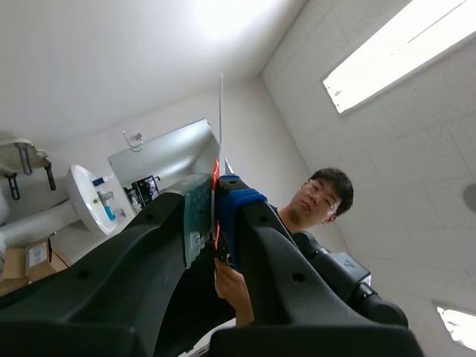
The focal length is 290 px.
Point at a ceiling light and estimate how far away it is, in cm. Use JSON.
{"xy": [393, 51], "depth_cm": 143.9}
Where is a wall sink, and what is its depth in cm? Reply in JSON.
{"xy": [91, 195], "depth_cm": 205.9}
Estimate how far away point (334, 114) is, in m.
2.005
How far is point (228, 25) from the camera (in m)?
1.649
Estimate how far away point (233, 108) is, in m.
2.507
